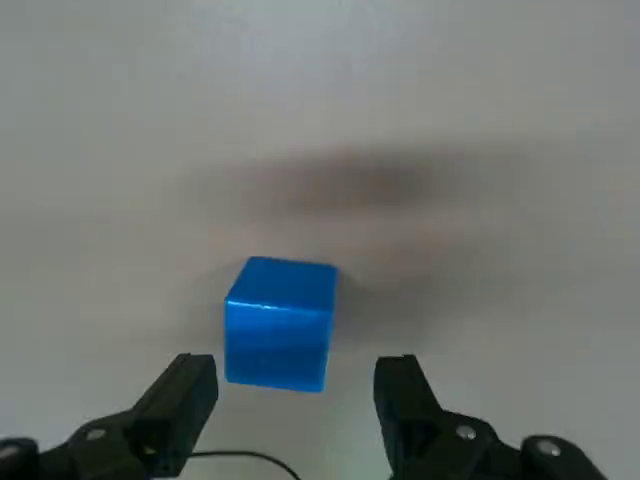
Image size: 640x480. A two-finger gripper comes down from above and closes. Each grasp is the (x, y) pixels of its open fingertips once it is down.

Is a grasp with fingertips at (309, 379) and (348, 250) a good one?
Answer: Yes

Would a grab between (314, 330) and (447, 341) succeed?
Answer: No

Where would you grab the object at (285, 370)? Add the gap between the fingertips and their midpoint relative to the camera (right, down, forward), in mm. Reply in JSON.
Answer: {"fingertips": [[219, 305], [352, 321]], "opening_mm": 71, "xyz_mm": [-20, 37, 206]}

